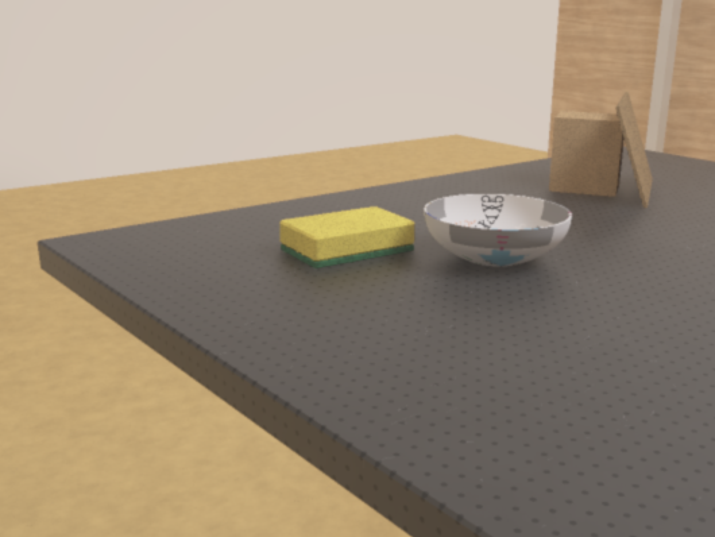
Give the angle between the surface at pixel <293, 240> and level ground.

89 deg

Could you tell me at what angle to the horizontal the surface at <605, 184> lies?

90 deg

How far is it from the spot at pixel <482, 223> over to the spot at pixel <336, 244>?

15.7 cm

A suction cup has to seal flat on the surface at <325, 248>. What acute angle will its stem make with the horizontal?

0 deg

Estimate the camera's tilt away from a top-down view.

72 deg

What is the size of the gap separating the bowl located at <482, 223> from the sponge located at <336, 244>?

1.2 cm

